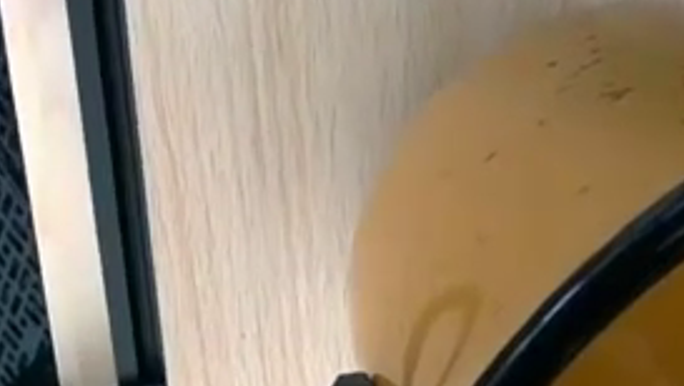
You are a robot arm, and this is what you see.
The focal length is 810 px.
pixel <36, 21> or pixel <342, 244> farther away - Pixel <36, 21>.
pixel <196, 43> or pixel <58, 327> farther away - Pixel <58, 327>.
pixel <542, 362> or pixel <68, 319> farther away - Pixel <68, 319>.
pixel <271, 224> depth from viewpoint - 6.8 inches.
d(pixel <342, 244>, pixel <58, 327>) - 3.9 inches.
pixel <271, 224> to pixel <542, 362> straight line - 4.3 inches.
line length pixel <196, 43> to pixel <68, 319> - 3.9 inches.
